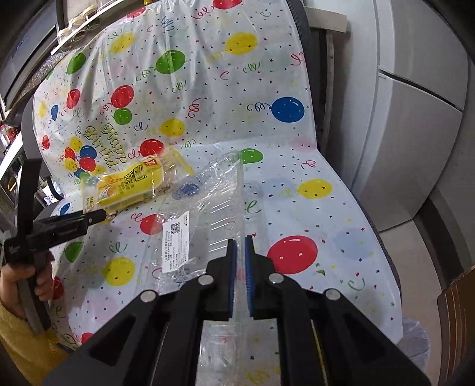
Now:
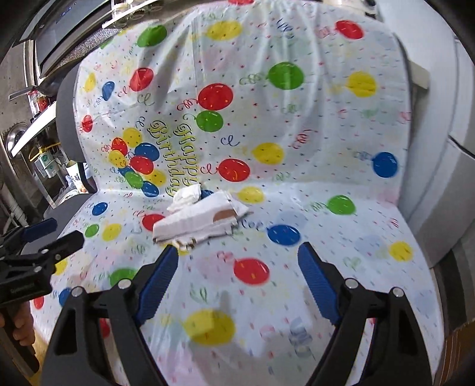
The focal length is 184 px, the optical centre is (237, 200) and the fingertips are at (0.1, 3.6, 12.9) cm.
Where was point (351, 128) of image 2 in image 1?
[237, 85]
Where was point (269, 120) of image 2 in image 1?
[164, 101]
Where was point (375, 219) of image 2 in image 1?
[286, 163]
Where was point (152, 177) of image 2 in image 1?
[97, 172]
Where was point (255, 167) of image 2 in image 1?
[166, 142]
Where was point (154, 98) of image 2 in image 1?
[83, 110]
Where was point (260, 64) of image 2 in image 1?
[149, 60]
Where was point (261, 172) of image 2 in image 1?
[172, 145]
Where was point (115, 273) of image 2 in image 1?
[68, 247]
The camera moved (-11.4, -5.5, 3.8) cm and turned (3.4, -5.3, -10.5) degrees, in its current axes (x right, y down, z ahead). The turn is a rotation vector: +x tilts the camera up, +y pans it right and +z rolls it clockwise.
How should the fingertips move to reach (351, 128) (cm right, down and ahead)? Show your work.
In image 1: (237, 85)
Lens distortion: too large to triangulate
Estimated depth ≈ 22.1 cm
Right of the camera ≈ 17.1 cm
Down from the camera ≈ -10.7 cm
From the fingertips = (right, down, depth) − fingertips = (17.1, -10.7, 22.1) − (0.1, 3.6, 12.9) = (17.0, -14.3, 9.2) cm
Between the fingers? no
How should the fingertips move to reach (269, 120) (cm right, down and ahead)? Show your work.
In image 1: (164, 101)
Lens distortion: too large to triangulate
Estimated depth ≈ 24.4 cm
Right of the camera ≈ 4.6 cm
Down from the camera ≈ -11.6 cm
From the fingertips = (right, down, depth) − fingertips = (4.6, -11.6, 24.4) − (0.1, 3.6, 12.9) = (4.5, -15.2, 11.5) cm
Between the fingers? no
